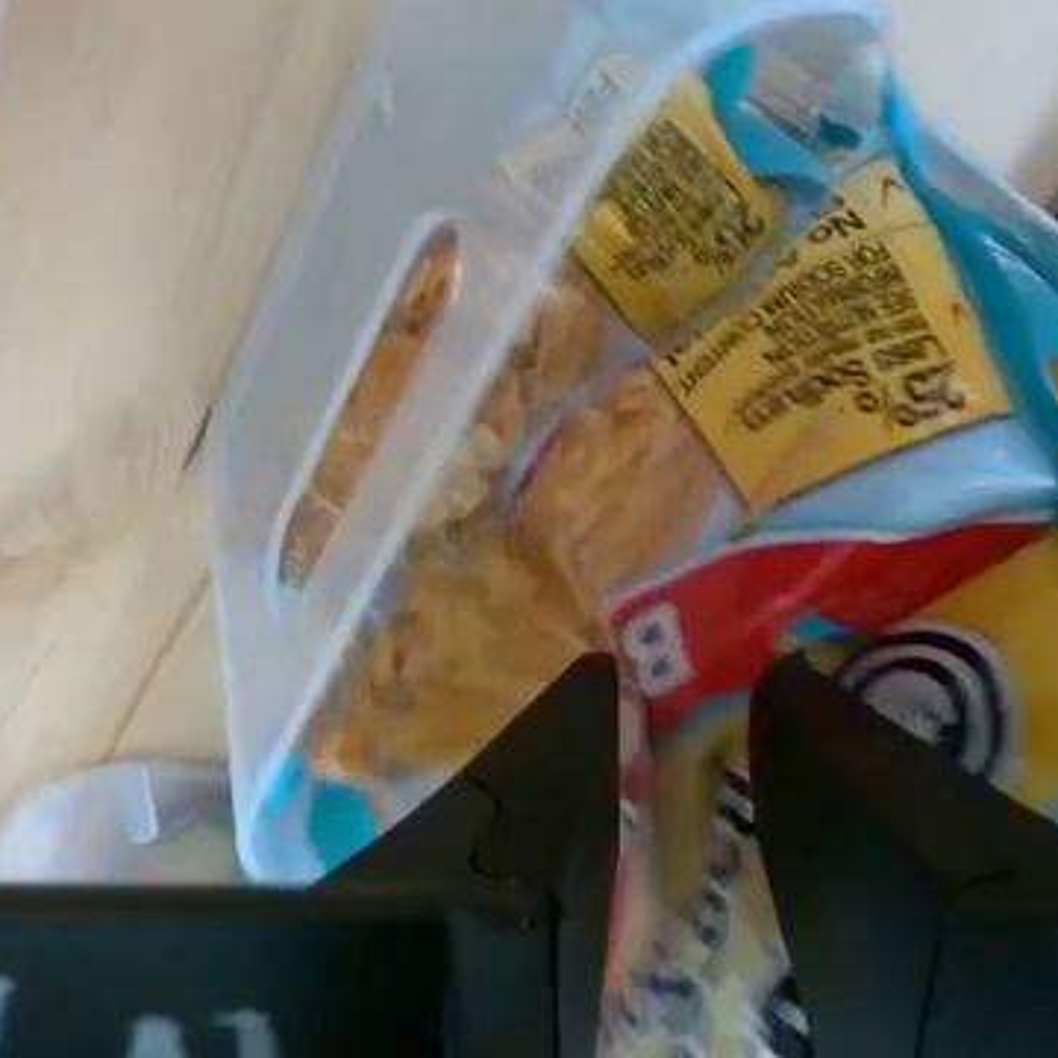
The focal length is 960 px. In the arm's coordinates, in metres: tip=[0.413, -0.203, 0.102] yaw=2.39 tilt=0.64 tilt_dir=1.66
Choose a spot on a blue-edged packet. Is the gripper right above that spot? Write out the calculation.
Blue-edged packet: at (938, 706)
Where the gripper would land: (693, 695)
Gap right in the image ≈ 0.021 m
Gap up in the image ≈ 0.004 m
Image right, in the arm's axes = (cos(yaw), sin(yaw)) = (cos(2.39), sin(2.39)) = (-0.731, 0.683)
Image up, in the arm's axes = (-sin(yaw), cos(yaw)) = (-0.683, -0.731)
Move = gap right × image right + gap up × image up = 0.021 × (-0.731, 0.683) + 0.004 × (-0.683, -0.731) = (-0.018, 0.011) m
New position = tip + move = (0.413, -0.203) + (-0.018, 0.011) = (0.395, -0.192) m
Distance to move = √((-0.018)² + 0.011²) = 0.021 m
Lined up (within 0.02 m)? 0.021 ≥ 0.02, so no
